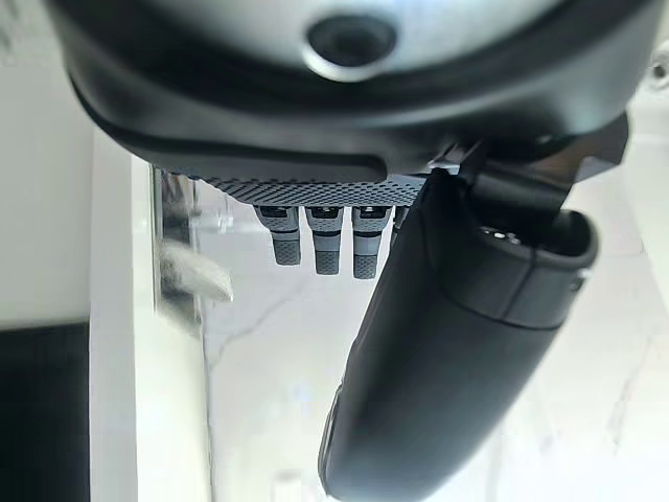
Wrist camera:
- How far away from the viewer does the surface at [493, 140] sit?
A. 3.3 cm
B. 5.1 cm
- B
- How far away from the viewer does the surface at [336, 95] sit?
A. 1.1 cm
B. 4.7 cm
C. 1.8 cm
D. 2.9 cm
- B
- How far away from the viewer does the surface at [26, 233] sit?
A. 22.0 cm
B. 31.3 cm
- B
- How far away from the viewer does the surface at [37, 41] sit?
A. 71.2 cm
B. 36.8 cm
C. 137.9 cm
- B
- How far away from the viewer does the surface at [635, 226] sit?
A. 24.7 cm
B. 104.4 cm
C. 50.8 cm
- B
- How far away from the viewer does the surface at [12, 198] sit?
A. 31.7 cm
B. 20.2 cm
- A
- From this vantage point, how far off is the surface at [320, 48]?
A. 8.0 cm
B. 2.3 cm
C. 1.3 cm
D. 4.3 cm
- D
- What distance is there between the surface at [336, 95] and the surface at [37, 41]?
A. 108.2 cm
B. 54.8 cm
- B
